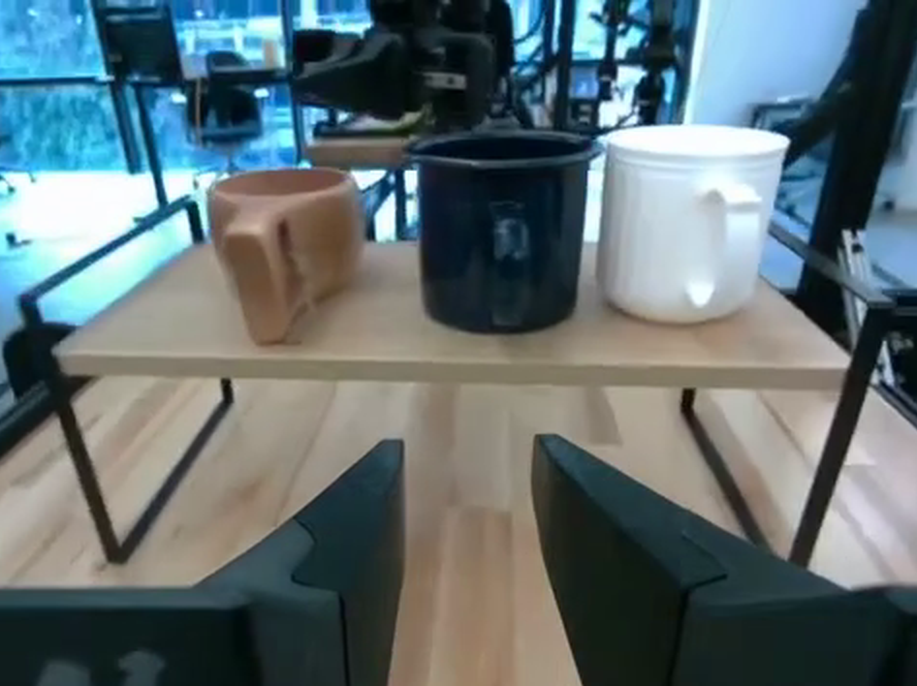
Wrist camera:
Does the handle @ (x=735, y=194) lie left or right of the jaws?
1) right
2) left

1

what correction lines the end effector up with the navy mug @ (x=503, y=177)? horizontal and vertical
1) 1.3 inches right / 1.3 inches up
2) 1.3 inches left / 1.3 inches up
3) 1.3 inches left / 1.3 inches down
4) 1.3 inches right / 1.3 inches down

1

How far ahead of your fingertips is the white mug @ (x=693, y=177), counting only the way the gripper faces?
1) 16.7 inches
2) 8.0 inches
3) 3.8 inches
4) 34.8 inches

2

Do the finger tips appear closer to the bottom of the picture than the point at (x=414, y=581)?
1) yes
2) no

2

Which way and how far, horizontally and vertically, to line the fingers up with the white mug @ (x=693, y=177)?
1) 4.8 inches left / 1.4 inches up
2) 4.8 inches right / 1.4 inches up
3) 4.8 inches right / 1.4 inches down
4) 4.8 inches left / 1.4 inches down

2

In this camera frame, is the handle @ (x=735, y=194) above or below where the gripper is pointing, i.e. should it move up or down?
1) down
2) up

2

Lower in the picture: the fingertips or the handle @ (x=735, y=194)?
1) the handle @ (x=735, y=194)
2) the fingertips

2

